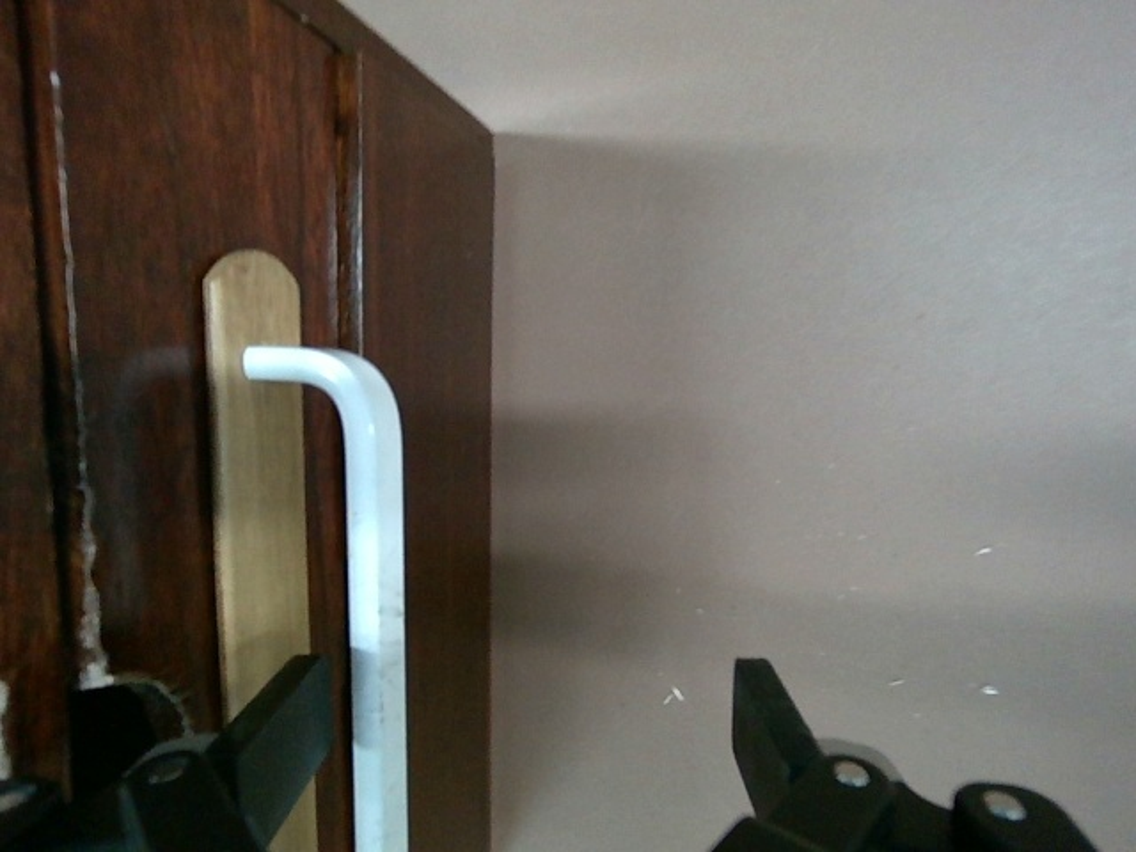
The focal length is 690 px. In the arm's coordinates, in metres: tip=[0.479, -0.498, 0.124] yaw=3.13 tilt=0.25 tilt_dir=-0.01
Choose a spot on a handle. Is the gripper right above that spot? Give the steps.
Handle: pixel (375, 588)
Spot straight below the gripper: (629, 551)
Offset right in the image ~ -0.027 m
Offset up in the image ~ 0.031 m (measured in the arm's xy plane; from this camera angle, the point appears below the landing spot)
Image right, in the arm's axes = (cos(yaw), sin(yaw)) = (cos(3.13), sin(3.13)) = (-1.000, 0.012)
Image up, in the arm's axes = (-sin(yaw), cos(yaw)) = (-0.012, -1.000)
Move = offset right * image right + offset up * image up = -0.027 * (-1.000, 0.012) + 0.031 * (-0.012, -1.000) = (0.027, -0.031) m
Goal = tip + move = (0.479, -0.498) + (0.027, -0.031) = (0.506, -0.529) m
Length of the move = sqrt(0.027**2 + (-0.031)**2) = 0.041 m
Lined up (within 0.02 m)? 0.041 >= 0.02, so no
